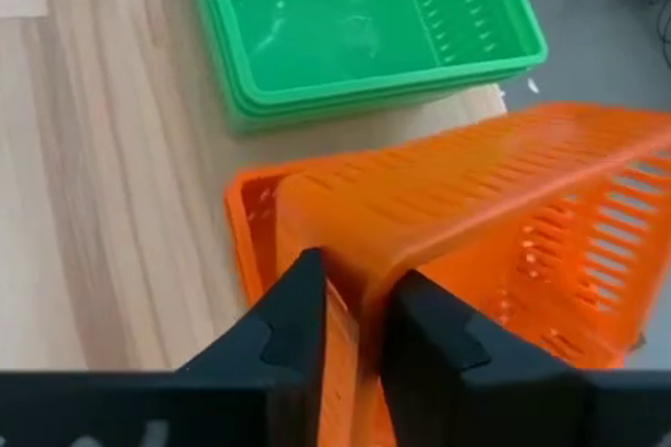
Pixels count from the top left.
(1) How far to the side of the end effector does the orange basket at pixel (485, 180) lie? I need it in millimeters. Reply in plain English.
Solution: The horizontal offset in the image from the tool tip to the orange basket at pixel (485, 180) is 33 mm to the right.
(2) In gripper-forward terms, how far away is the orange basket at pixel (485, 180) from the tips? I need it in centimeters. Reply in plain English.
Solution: In the pointing direction, the distance still to close between the jaws and the orange basket at pixel (485, 180) is 1.7 cm.
